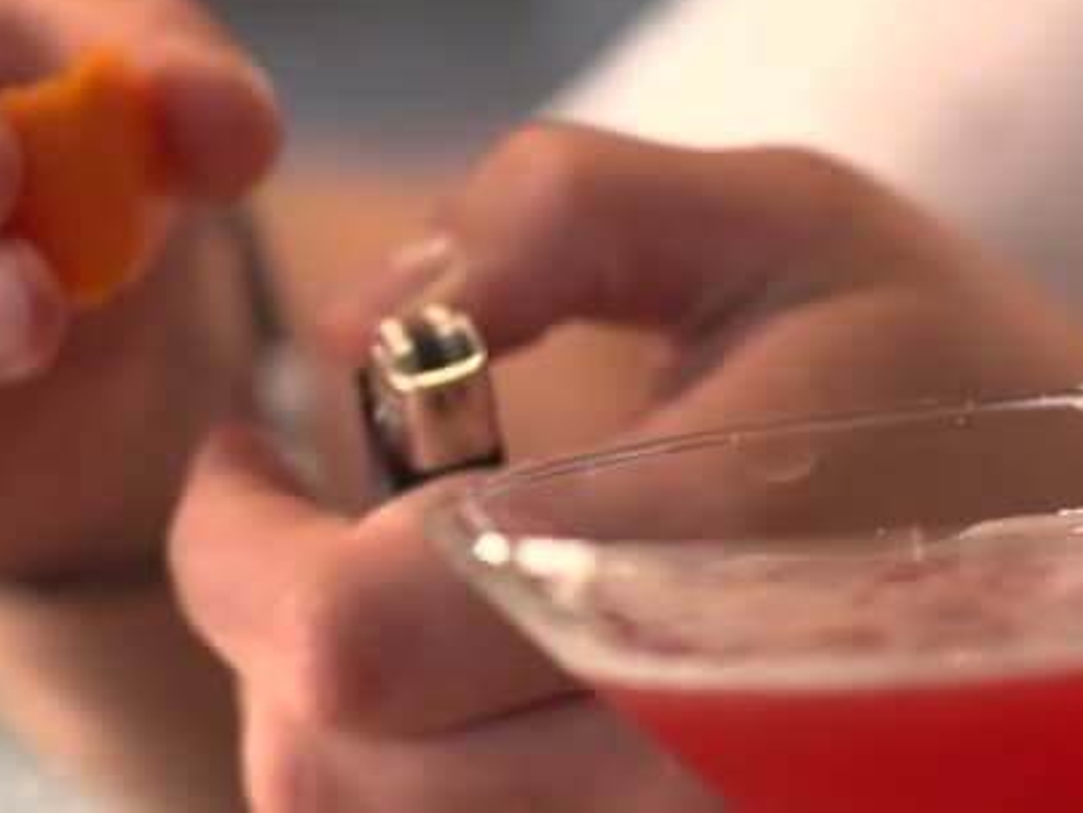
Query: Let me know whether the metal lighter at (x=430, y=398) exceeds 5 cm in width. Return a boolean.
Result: False
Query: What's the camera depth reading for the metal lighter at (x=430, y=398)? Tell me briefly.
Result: Looks like 40.9 cm.
